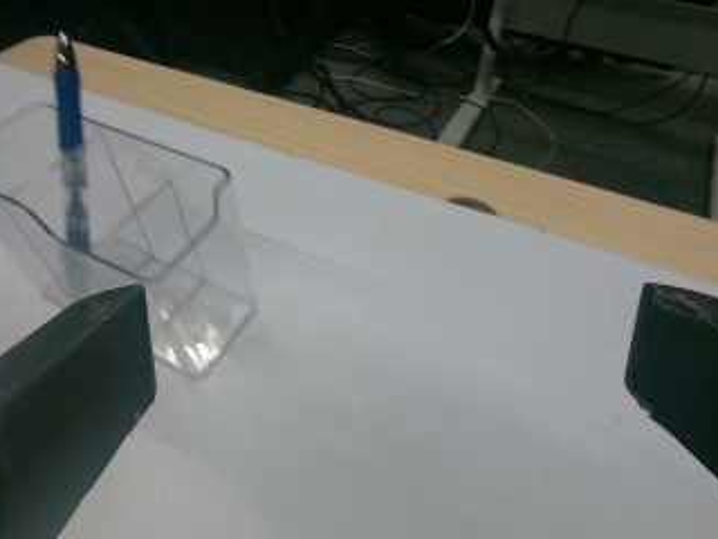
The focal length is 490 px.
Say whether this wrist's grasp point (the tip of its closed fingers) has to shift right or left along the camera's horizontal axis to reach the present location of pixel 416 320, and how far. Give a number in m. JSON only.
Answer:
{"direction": "right", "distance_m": 0.028}

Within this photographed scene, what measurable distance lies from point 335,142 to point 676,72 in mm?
1824

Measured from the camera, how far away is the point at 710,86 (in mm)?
1683

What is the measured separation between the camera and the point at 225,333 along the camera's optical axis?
270 mm

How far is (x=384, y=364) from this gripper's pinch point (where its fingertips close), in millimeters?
161

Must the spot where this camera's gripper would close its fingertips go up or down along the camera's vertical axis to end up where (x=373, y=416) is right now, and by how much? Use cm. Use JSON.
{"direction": "down", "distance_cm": 6.7}

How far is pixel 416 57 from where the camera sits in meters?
1.765

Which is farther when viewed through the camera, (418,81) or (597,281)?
(418,81)

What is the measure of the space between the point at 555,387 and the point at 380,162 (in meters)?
0.233

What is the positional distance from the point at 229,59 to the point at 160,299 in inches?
60.71

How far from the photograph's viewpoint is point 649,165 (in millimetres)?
1402

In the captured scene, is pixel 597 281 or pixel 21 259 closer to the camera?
pixel 21 259

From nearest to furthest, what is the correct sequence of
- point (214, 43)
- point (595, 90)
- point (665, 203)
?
point (665, 203) → point (214, 43) → point (595, 90)

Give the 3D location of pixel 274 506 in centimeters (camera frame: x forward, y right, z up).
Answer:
(21.9, -3.8, -10.8)

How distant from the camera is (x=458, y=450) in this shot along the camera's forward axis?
23.9cm

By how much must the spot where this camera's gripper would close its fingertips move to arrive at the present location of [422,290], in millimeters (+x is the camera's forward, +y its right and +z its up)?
(189, 34, -5)

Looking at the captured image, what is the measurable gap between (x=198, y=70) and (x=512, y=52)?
44.41 inches

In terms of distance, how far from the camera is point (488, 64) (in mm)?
1479

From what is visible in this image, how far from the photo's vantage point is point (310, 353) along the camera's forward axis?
27.1 centimetres

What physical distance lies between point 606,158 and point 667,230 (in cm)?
118.7

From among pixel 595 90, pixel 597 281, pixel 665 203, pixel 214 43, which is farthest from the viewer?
pixel 595 90

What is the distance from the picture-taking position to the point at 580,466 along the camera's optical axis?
0.236 m

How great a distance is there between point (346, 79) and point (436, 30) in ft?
1.443

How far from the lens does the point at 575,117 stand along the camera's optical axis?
1.546m

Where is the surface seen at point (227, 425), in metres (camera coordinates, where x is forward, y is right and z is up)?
(0.243, -0.066, -0.079)

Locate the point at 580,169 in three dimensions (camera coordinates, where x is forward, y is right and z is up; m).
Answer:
(1.382, 0.617, 0.279)
